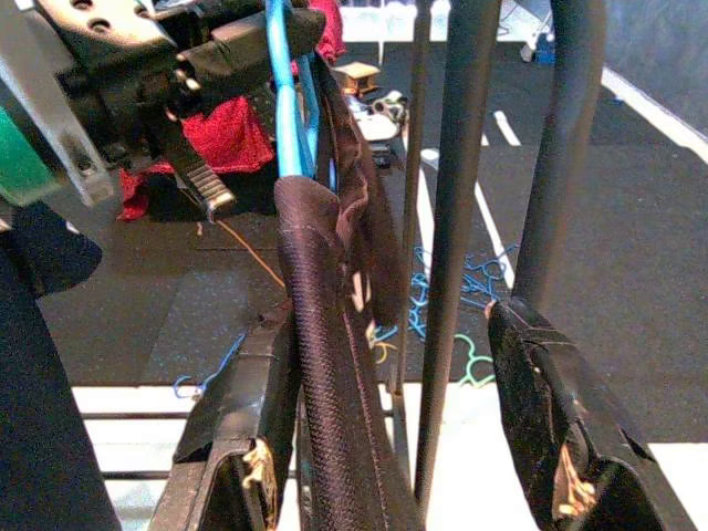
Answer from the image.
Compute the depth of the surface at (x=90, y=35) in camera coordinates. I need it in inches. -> 5.5 inches
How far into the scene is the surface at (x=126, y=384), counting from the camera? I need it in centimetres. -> 88.7 centimetres
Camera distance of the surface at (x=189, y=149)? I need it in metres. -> 0.177 metres
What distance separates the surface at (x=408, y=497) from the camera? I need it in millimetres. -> 87 millimetres
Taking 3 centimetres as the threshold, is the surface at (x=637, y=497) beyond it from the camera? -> Yes
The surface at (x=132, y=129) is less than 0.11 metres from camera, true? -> No
